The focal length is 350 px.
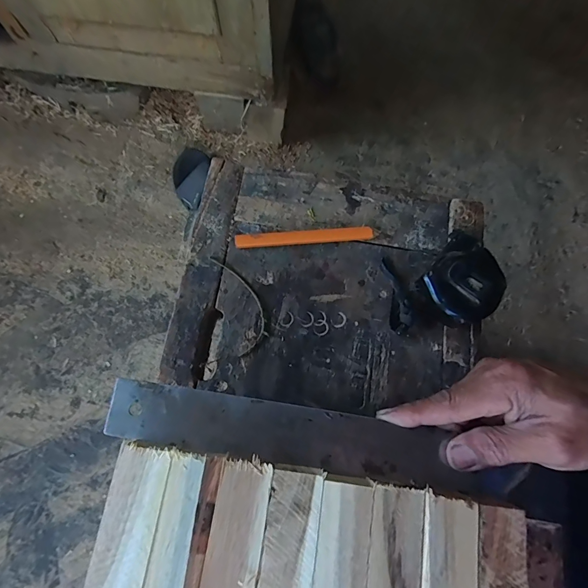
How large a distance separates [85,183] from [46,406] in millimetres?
479

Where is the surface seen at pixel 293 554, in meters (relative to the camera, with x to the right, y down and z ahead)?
(0.000, 0.144, 0.195)

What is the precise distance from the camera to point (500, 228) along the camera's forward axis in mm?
805

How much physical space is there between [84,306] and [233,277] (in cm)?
59.4

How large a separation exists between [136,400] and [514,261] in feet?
2.783

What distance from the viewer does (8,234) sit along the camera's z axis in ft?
2.552

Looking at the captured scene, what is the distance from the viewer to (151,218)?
795mm

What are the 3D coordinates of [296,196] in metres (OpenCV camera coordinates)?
(0.002, -0.089, 0.323)

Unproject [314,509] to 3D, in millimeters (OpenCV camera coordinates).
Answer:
(12, 123, 201)

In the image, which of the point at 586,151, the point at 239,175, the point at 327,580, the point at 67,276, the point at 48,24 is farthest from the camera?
the point at 586,151

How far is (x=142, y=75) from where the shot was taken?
2.290 feet

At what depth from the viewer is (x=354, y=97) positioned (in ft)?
3.056

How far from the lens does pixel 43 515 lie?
2.103ft

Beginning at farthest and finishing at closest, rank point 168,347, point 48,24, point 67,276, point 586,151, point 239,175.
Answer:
point 586,151 → point 67,276 → point 48,24 → point 239,175 → point 168,347

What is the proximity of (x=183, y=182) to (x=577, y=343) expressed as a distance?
0.951 metres

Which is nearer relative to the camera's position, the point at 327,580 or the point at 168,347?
the point at 327,580

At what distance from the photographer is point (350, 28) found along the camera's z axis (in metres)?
1.061

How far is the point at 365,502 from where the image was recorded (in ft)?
0.669

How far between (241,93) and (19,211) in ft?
1.826

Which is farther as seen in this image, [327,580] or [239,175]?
[239,175]

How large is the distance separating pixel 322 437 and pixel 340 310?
10.4 cm

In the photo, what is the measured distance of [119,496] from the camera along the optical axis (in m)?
0.196

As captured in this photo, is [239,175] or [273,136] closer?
[239,175]
